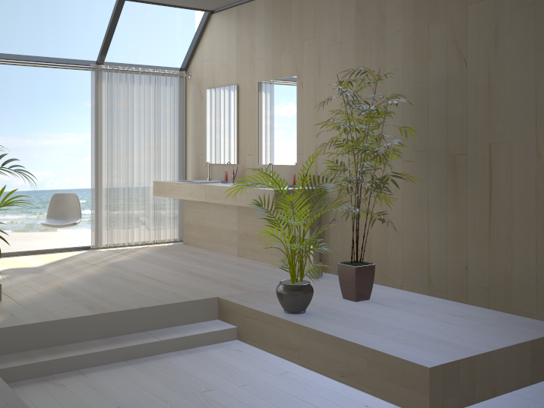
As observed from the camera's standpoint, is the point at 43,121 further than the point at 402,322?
Yes

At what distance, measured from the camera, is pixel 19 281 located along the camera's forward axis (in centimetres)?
579

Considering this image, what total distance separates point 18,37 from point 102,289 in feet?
43.1

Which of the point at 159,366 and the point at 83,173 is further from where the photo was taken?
the point at 83,173

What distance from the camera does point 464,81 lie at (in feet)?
16.0

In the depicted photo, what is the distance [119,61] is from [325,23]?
493 inches

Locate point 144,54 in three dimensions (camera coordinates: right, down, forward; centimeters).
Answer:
(-342, -401, 1775)

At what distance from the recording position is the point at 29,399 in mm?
3791

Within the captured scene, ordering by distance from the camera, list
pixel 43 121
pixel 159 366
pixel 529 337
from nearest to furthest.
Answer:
pixel 529 337
pixel 159 366
pixel 43 121

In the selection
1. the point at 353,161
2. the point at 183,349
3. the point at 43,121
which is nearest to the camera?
the point at 183,349

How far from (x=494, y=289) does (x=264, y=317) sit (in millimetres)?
1618

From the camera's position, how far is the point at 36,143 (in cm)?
1697

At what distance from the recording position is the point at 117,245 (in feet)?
25.5

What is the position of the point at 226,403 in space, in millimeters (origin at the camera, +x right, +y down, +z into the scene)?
(-247, 1080, 3752)

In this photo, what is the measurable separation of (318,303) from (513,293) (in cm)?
135

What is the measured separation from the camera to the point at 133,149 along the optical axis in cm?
777

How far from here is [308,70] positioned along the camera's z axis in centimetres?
631

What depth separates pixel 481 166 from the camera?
4807mm

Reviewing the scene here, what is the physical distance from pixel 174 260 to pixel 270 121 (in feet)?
5.69

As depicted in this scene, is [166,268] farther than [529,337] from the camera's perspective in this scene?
Yes

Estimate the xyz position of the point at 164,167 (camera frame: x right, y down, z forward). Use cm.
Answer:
(-129, -44, 803)

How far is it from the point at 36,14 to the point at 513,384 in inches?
624

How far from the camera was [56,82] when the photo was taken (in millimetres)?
17037
